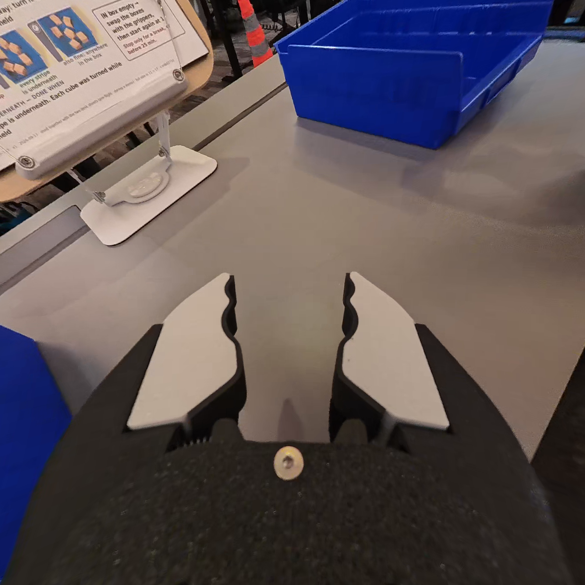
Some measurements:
### For this image, determine the depth of point (542, 177).
[1] 0.264 m
[2] 0.431 m
1

### For this image, determine the depth of point (245, 207).
[1] 0.740 m
[2] 0.164 m
[3] 0.348 m
3

### For this image, determine the depth of point (531, 19).
[1] 0.315 m
[2] 0.206 m
1

### For this image, determine the depth of point (530, 41).
[1] 0.676 m
[2] 0.311 m
2

